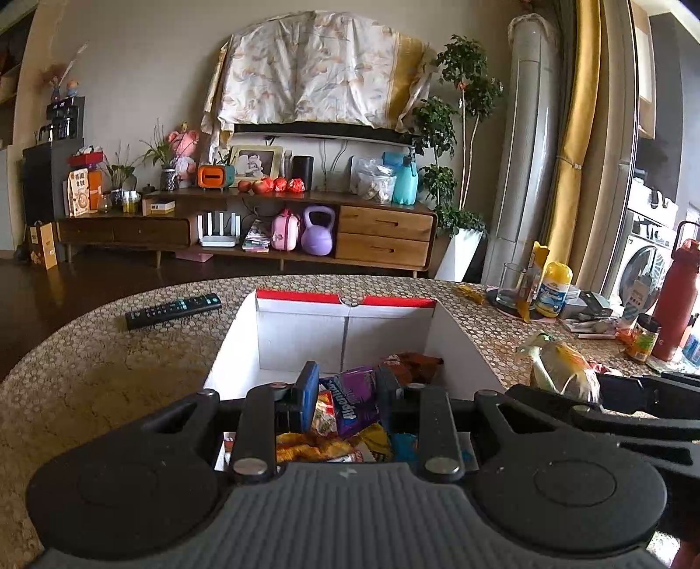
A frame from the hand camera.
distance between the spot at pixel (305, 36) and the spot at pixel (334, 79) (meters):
0.33
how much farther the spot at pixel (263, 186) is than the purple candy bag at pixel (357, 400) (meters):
1.50
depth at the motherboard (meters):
Not found
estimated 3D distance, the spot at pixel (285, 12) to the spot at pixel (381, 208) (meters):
1.35
